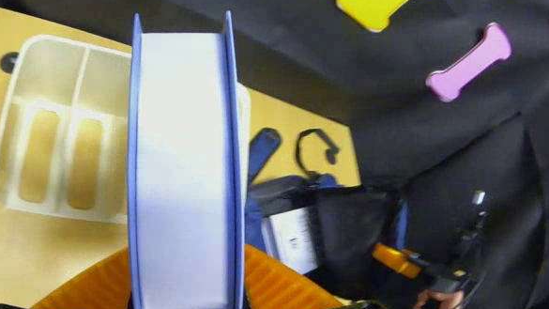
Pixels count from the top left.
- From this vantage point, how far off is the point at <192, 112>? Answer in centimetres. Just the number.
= 11.4
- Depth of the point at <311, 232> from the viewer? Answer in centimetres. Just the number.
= 61.9
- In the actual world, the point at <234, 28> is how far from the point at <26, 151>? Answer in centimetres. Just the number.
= 45.0
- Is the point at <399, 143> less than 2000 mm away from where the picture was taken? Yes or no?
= Yes.
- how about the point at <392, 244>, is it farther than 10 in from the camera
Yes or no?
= Yes.
